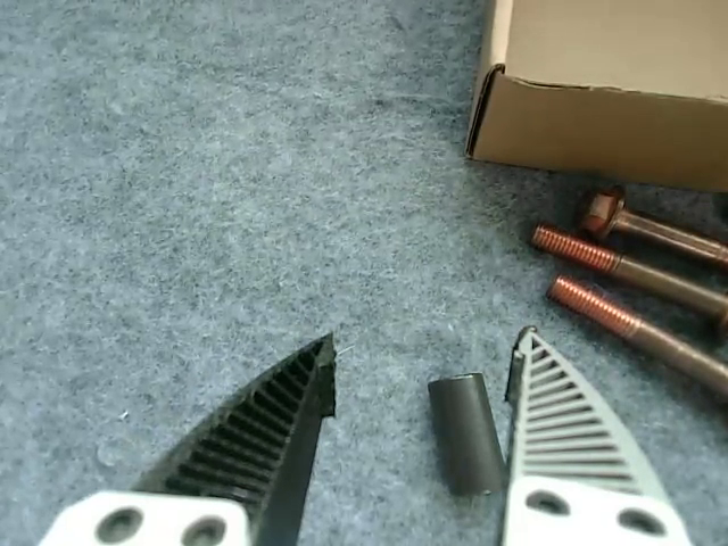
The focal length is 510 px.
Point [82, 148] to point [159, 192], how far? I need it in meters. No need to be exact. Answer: 0.04 m.
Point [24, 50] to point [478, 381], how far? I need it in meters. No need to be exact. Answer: 0.24 m.
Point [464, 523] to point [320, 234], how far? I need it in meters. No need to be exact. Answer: 0.11 m.
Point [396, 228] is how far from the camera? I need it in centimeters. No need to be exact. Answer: 19 cm.
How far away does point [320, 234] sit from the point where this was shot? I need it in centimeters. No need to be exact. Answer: 19 cm.
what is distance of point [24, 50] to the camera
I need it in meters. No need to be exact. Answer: 0.23 m.
